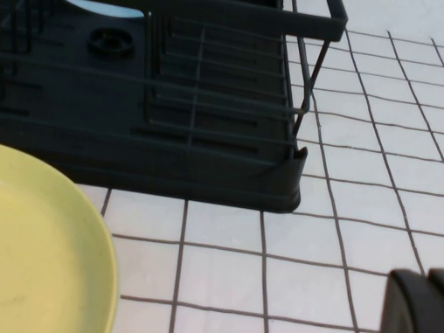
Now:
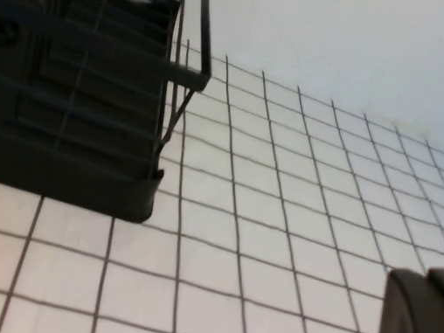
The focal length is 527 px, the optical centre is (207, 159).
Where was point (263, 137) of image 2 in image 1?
[406, 99]
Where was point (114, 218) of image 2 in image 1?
[261, 211]
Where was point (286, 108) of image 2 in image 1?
[424, 64]
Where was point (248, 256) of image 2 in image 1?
[421, 231]
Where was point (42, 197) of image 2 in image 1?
[186, 200]
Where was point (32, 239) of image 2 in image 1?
[185, 243]
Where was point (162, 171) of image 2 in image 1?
[304, 149]
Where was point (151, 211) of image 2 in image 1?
[299, 197]
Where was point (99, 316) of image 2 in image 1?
[269, 317]
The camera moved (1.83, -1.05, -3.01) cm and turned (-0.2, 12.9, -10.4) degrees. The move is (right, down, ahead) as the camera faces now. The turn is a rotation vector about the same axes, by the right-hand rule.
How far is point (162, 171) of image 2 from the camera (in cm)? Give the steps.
Match in image 1: (304, 149)
Lens distortion: small
With the camera's turn undone = (304, 149) rotated by (0.2, -12.9, 10.4) degrees = (185, 154)
Shift in x = 185 - 162 = 23 px
Pixels from centre = 185 - 207 = -22 px
Depth = (focal length * move right - pixels from centre * move ahead) / shift = (527 * 1.83 - (-22) * (-3.01)) / 23 = (964.41 - 66.22) / 23 = 898.19 / 23 = 39.1 cm
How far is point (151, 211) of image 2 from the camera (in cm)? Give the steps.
Match in image 1: (299, 197)
Lens distortion: small
With the camera's turn undone = (299, 197) rotated by (0.2, -12.9, 10.4) degrees = (172, 200)
Shift in x = 172 - 151 = 21 px
Pixels from centre = 172 - 207 = -35 px
Depth = (focal length * move right - pixels from centre * move ahead) / shift = (527 * 1.83 - (-35) * (-3.01)) / 21 = (964.41 - 105.35) / 21 = 859.06 / 21 = 40.9 cm
